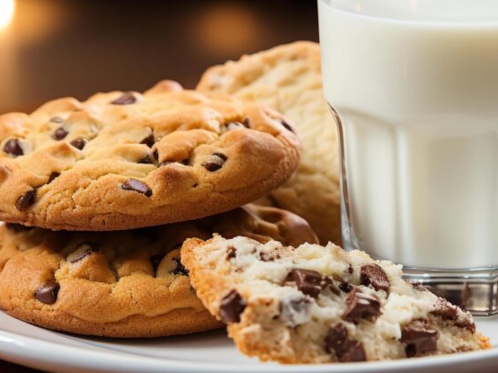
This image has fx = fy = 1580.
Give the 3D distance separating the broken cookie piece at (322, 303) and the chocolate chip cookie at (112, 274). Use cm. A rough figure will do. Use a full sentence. The chocolate chip cookie at (112, 274) lies at a distance from the broken cookie piece at (322, 303) of about 7 cm.
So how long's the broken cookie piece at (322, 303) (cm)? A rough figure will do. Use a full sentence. The overall length of the broken cookie piece at (322, 303) works out to 8 cm.
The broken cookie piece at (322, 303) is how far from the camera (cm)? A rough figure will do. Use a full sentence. The estimated depth of the broken cookie piece at (322, 303) from the camera is 39 cm.
